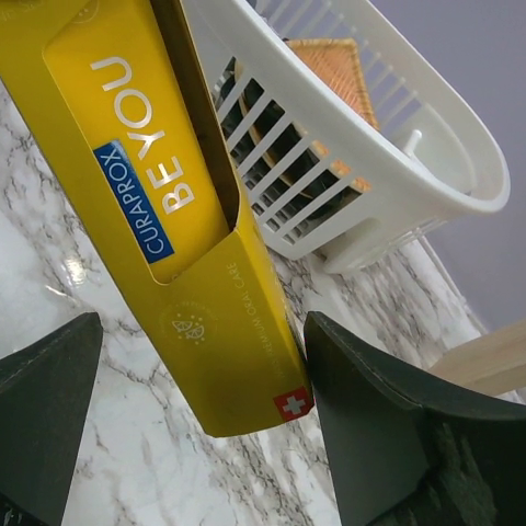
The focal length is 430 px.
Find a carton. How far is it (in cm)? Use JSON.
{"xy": [101, 76], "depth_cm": 10.0}
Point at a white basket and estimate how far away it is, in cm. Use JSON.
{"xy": [464, 175], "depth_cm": 49.4}
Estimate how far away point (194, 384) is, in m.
0.13
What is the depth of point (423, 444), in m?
0.06
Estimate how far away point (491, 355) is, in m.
0.38
